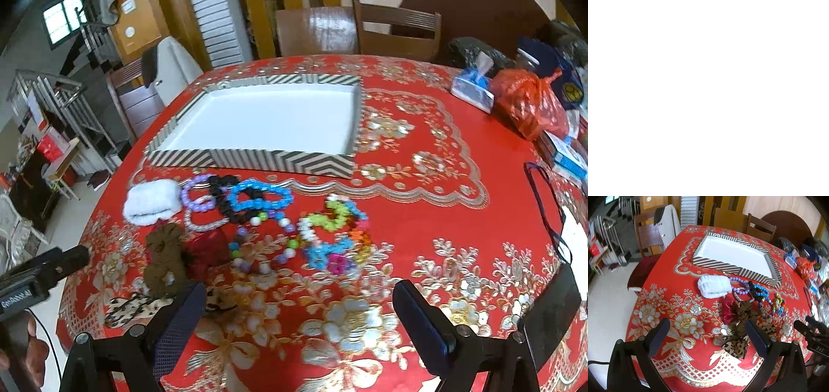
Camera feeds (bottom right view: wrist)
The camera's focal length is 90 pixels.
Input: Of the leopard-print bow located at (734, 346) and the striped tray located at (732, 266), which is a longer way from the camera?
Output: The striped tray is the farther one.
Input: Give the depth of the shiny red satin scrunchie located at (727, 309) relative to the camera. In millimeters, please.
Output: I'd estimate 202 mm.
Input: How far into the scene is the spot at (658, 339), counting from the camera (millimeters)?
Output: Looks like 73 mm.
Input: the depth at the spot at (687, 275) (millimeters)?
Output: That's 262 mm.
Input: How far away from the viewer does the brown spotted fabric scrunchie located at (745, 311) sit (millimeters)?
Output: Close to 187 mm.
Input: need distance the leopard-print bow located at (734, 346) to the shiny red satin scrunchie located at (727, 309)
In millimeters, please.
Output: 82 mm or so.
Input: Now find how far the spot at (658, 339) is from the striped tray located at (732, 266). In millimeters, please.
Output: It's about 254 mm.
